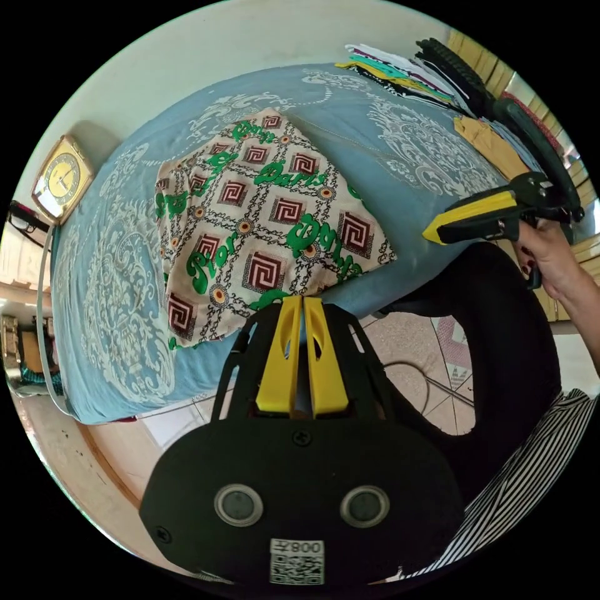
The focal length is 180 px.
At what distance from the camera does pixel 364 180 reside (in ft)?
0.874

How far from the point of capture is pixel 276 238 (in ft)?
0.774

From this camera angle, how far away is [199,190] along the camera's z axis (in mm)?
269

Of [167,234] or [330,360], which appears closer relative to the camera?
[330,360]

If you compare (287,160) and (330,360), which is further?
(287,160)

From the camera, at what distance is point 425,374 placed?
905mm

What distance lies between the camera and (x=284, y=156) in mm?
267

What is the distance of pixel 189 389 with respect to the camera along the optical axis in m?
0.257

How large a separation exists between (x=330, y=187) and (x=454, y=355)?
1.303 metres

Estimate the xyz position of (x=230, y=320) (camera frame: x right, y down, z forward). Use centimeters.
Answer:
(-9.6, 2.0, 22.4)

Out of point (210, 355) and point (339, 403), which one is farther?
point (210, 355)

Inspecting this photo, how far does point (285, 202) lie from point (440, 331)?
3.866 feet

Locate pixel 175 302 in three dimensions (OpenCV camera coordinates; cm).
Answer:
(-17.8, -0.5, 20.9)

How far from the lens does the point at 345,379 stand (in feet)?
0.231

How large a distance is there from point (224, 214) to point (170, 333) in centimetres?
20.4

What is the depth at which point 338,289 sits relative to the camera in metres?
0.246

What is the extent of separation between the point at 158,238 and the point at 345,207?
368 mm

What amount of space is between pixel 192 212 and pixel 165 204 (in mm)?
78

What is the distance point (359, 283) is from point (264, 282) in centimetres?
13.7

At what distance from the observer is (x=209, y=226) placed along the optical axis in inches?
10.03

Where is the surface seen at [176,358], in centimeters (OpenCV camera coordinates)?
(-21.3, 8.8, 24.4)
